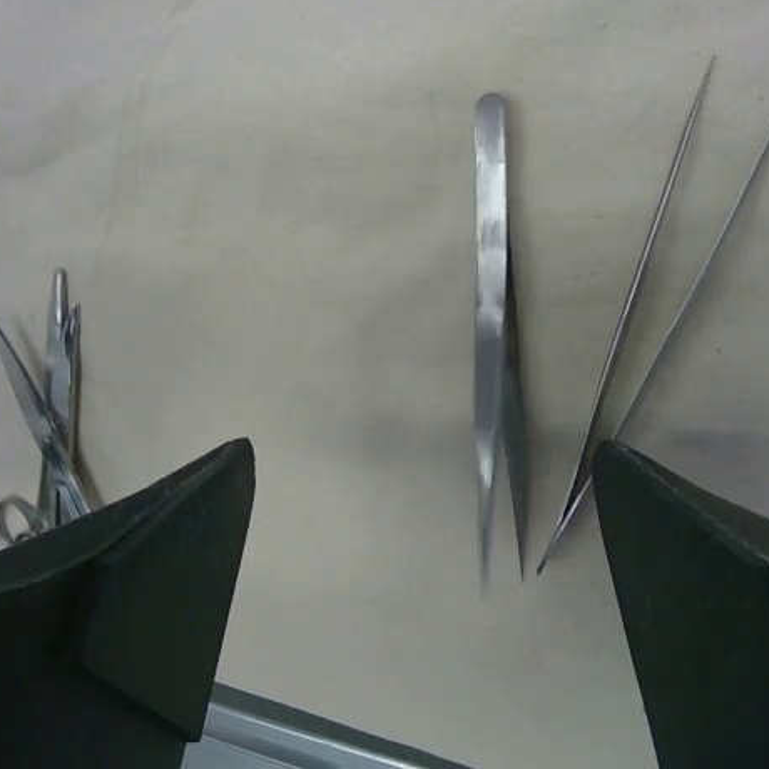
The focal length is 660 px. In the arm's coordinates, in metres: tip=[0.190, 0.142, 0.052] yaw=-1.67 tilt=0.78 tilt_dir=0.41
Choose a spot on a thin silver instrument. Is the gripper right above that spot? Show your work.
Thin silver instrument: pixel (500, 417)
Going straight down, the gripper lands at: (484, 416)
Gap right in the picture ≈ 0.005 m
Gap up in the picture ≈ 0.000 m
Picture right, in the arm's axes = (cos(yaw), sin(yaw)) = (cos(-1.67), sin(-1.67)) = (-0.099, -0.995)
Picture up, in the arm's axes = (-sin(yaw), cos(yaw)) = (0.995, -0.099)
Move = gap right * picture right + gap up * picture up = 0.005 * (-0.099, -0.995) + 0.000 * (0.995, -0.099) = (0.000, -0.005) m
Goal = tip + move = (0.190, 0.142) + (0.000, -0.005) = (0.190, 0.137) m
Length of the move = sqrt(0.000^2 + (-0.005)^2) = 0.005 m
Lined up (within 0.02 m)? 0.005 < 0.02, so yes
